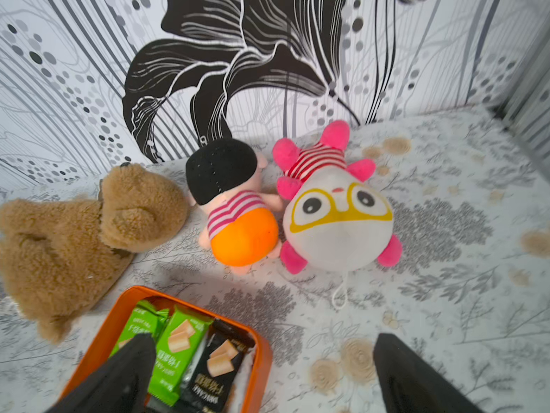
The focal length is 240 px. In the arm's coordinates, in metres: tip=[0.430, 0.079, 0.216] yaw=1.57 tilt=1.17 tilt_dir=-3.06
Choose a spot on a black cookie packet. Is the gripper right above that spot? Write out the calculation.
Black cookie packet: pixel (205, 392)
Going straight down, the gripper lands at: (300, 394)
Gap right in the picture: about -0.093 m
Gap up in the picture: about 0.000 m
Picture right, in the arm's axes = (cos(yaw), sin(yaw)) = (cos(1.57), sin(1.57)) = (0.001, 1.000)
Picture up, in the arm's axes = (-sin(yaw), cos(yaw)) = (-1.000, 0.001)
Move = gap right * picture right + gap up * picture up = -0.093 * (0.001, 1.000) + 0.000 * (-1.000, 0.001) = (0.000, -0.093) m
New position = tip + move = (0.430, 0.079) + (0.000, -0.093) = (0.430, -0.014) m
Length of the move = sqrt(0.000^2 + (-0.093)^2) = 0.093 m
Lined up (within 0.02 m)? 0.093 >= 0.02, so no
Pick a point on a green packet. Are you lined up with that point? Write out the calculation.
Green packet: pixel (187, 328)
Going straight down, the gripper lands at: (300, 394)
Gap right in the picture: about -0.119 m
Gap up in the picture: about 0.054 m
Picture right, in the arm's axes = (cos(yaw), sin(yaw)) = (cos(1.57), sin(1.57)) = (0.001, 1.000)
Picture up, in the arm's axes = (-sin(yaw), cos(yaw)) = (-1.000, 0.001)
Move = gap right * picture right + gap up * picture up = -0.119 * (0.001, 1.000) + 0.054 * (-1.000, 0.001) = (-0.054, -0.119) m
New position = tip + move = (0.430, 0.079) + (-0.054, -0.119) = (0.376, -0.040) m
Length of the move = sqrt((-0.054)^2 + (-0.119)^2) = 0.131 m
Lined up (within 0.02 m)? 0.131 >= 0.02, so no
